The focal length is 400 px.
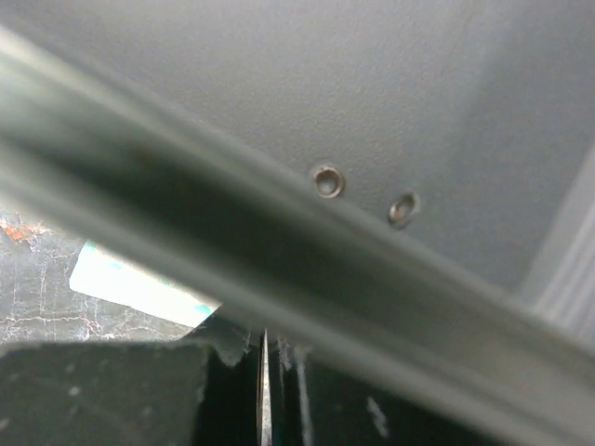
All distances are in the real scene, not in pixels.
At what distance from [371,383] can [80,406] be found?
2.3 cm

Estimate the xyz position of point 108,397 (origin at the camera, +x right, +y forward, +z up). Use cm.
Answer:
(-1.5, 3.0, -1.4)

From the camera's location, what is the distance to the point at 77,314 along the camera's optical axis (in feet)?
0.58

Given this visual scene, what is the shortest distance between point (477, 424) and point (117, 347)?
0.097ft

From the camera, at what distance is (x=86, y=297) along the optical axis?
0.585 ft

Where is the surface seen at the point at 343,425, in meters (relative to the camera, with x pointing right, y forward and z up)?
(0.003, 0.030, -0.015)

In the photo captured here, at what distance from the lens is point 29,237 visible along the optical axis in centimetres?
19.5

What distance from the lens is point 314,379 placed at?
3.4 centimetres

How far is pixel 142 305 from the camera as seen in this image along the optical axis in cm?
17.1

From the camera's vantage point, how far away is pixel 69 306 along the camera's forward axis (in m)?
0.18

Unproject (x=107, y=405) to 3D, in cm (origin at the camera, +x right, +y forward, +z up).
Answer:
(-1.5, 3.0, -1.4)

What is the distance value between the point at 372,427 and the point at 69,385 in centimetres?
2.4

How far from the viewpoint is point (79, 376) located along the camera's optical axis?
31 millimetres

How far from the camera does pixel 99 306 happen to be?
17.5cm

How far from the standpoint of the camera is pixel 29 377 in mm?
31
